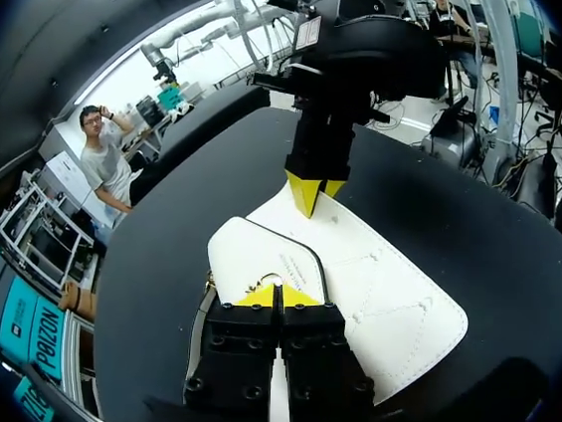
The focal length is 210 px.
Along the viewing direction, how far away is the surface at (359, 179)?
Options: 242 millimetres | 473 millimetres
242 millimetres
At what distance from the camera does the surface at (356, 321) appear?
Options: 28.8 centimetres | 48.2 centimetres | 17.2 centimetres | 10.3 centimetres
10.3 centimetres
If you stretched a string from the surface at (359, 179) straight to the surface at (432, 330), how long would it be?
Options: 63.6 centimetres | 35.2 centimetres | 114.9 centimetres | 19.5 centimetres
19.5 centimetres
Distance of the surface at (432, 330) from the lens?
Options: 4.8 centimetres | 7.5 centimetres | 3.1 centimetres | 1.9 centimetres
7.5 centimetres
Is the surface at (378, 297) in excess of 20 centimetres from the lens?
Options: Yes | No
No
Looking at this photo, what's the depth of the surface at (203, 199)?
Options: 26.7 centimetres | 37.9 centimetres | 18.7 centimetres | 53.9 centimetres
37.9 centimetres
